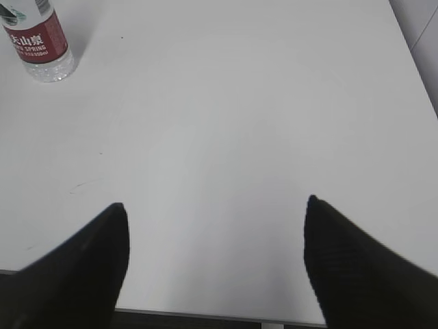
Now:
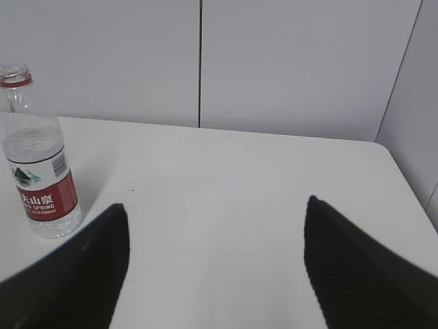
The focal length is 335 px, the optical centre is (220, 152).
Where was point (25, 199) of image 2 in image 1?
[15, 40]
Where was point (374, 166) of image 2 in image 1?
[369, 10]
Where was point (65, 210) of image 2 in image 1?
[57, 53]
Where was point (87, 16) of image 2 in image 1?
out of view
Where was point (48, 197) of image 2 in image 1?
[38, 37]
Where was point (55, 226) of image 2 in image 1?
[50, 69]
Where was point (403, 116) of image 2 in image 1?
out of view
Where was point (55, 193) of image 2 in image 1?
[44, 33]
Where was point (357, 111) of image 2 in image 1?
out of view
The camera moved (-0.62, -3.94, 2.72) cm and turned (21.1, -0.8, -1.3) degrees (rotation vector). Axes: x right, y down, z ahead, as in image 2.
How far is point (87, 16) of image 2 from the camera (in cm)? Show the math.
Match in image 1: out of view, so can't triangulate
Depth by eye ≈ 60.6 cm
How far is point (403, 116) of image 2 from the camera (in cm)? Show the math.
Match in image 1: out of view, so can't triangulate
Depth by eye ≈ 63.1 cm
